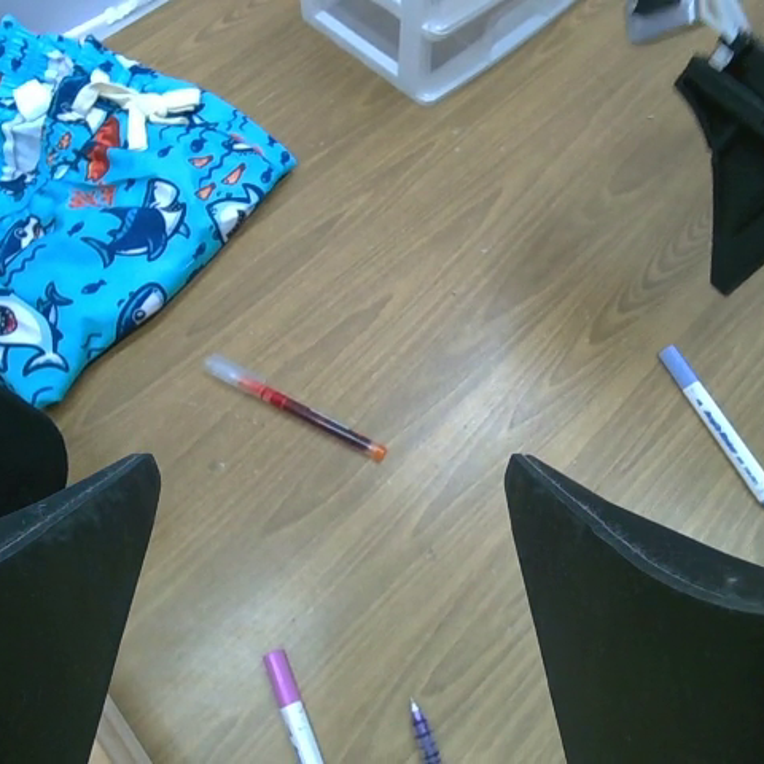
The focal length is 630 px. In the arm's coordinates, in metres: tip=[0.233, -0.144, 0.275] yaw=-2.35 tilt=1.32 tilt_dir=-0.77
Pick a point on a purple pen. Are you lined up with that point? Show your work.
Purple pen: at (424, 736)
Going straight down, the gripper lands at: (357, 601)
Offset right in the picture ~ 0.038 m
Offset up in the picture ~ -0.074 m
Picture right, in the arm's axes = (cos(yaw), sin(yaw)) = (cos(-2.35), sin(-2.35)) = (-0.703, -0.711)
Picture up, in the arm's axes = (-sin(yaw), cos(yaw)) = (0.711, -0.703)
Move = offset right * picture right + offset up * picture up = 0.038 * (-0.703, -0.711) + (-0.074) * (0.711, -0.703) = (-0.079, 0.025) m
Target = tip + move = (0.233, -0.144) + (-0.079, 0.025) = (0.154, -0.119) m
Distance to move = sqrt((-0.079)**2 + 0.025**2) = 0.083 m
Lined up (within 0.02 m)? 0.083 >= 0.02, so no
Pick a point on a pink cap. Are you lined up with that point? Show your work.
Pink cap: at (279, 669)
Going straight down, the gripper lands at: (357, 601)
Offset right in the picture ~ -0.045 m
Offset up in the picture ~ -0.039 m
Picture right, in the arm's axes = (cos(yaw), sin(yaw)) = (cos(-2.35), sin(-2.35)) = (-0.703, -0.711)
Picture up, in the arm's axes = (-sin(yaw), cos(yaw)) = (0.711, -0.703)
Move = offset right * picture right + offset up * picture up = -0.045 * (-0.703, -0.711) + (-0.039) * (0.711, -0.703) = (0.004, 0.059) m
Target = tip + move = (0.233, -0.144) + (0.004, 0.059) = (0.237, -0.085) m
Distance to move = sqrt(0.004**2 + 0.059**2) = 0.059 m
Lined up (within 0.02 m)? 0.059 >= 0.02, so no
